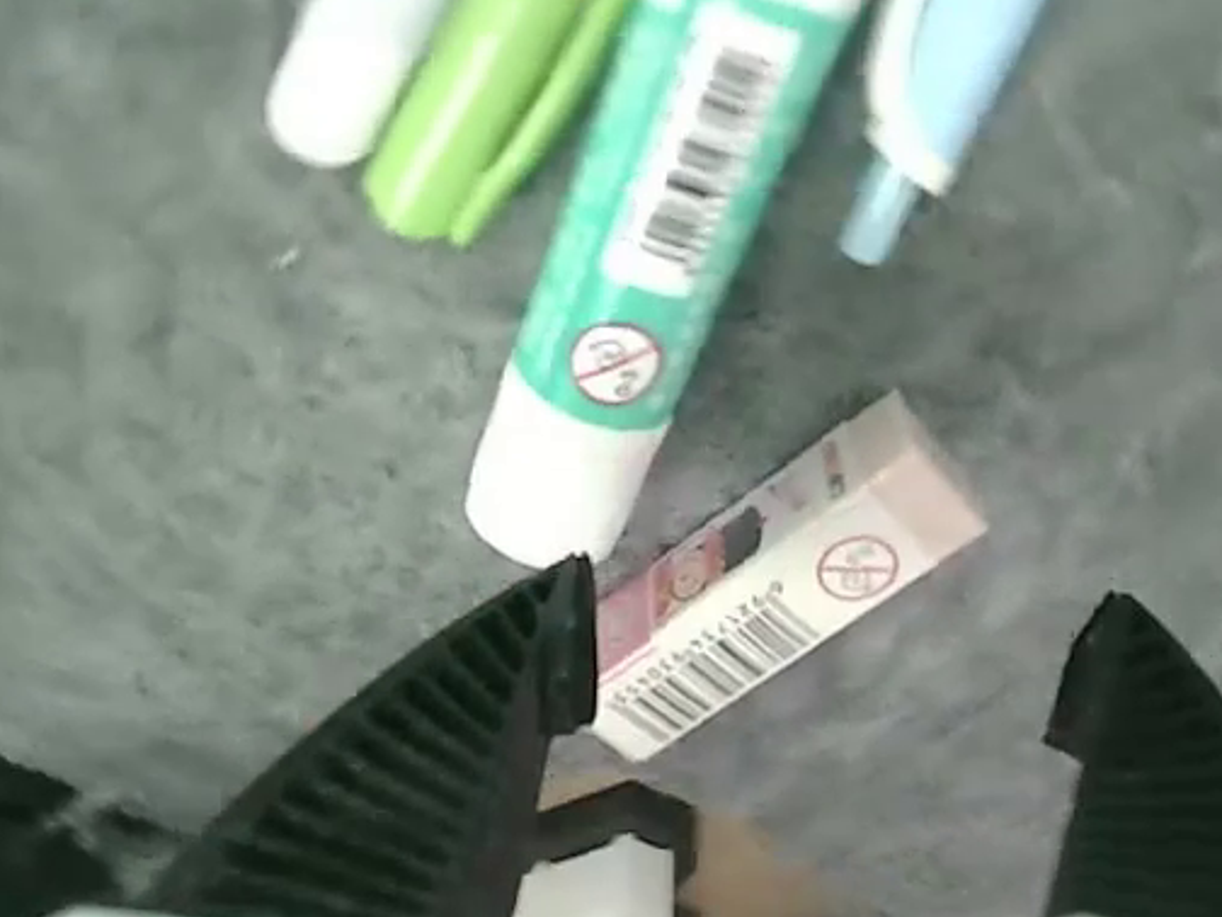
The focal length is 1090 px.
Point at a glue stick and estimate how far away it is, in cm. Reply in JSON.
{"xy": [682, 185], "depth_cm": 10.6}
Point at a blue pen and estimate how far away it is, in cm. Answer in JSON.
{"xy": [971, 15], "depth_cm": 10.3}
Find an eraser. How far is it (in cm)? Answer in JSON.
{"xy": [789, 571], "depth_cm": 13.2}
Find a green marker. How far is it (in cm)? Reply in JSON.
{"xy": [498, 61], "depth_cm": 10.7}
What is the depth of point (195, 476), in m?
0.144
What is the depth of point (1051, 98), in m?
0.116
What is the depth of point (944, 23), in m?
0.104
